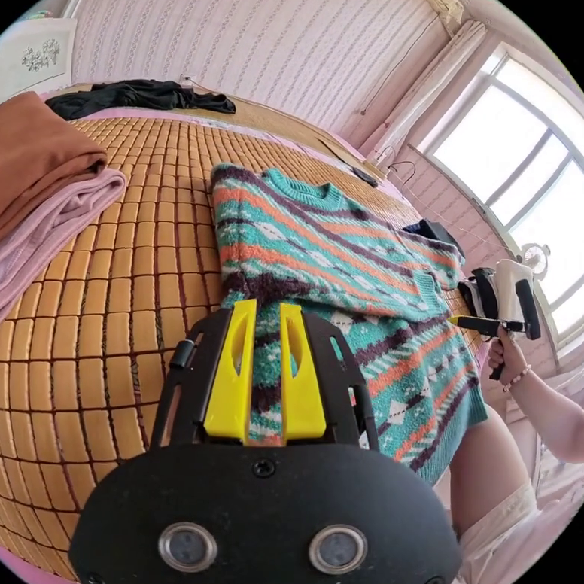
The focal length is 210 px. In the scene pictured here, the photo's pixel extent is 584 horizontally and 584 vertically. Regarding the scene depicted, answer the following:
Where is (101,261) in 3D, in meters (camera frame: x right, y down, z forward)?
(-0.172, -0.030, 0.143)

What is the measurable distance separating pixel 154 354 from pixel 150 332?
0.058ft

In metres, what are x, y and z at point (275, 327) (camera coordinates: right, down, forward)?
(-0.013, 0.028, 0.167)

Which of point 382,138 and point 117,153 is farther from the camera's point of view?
point 382,138

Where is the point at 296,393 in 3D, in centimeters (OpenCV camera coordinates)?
(0.2, 3.7, 7.1)

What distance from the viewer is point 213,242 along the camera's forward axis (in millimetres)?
218

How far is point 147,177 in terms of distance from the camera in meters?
0.224

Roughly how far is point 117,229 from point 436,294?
21.55 inches

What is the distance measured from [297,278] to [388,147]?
1949 millimetres

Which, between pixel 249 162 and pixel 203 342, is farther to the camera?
pixel 249 162

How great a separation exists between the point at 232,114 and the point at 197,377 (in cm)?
93.3

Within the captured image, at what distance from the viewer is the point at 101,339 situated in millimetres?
111

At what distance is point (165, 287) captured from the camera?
0.162m

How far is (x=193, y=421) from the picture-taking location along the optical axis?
0.185 ft

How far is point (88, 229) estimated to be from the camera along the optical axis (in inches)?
5.81

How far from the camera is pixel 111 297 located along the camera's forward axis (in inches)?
5.20

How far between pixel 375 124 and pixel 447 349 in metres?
1.997

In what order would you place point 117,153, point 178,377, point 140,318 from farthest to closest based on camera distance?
point 117,153
point 140,318
point 178,377

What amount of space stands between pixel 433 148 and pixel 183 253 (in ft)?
7.184

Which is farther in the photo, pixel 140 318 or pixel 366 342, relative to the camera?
pixel 366 342

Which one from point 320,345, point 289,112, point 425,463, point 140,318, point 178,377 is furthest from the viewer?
point 289,112

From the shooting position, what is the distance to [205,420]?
58mm

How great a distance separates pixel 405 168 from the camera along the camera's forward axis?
4.973ft
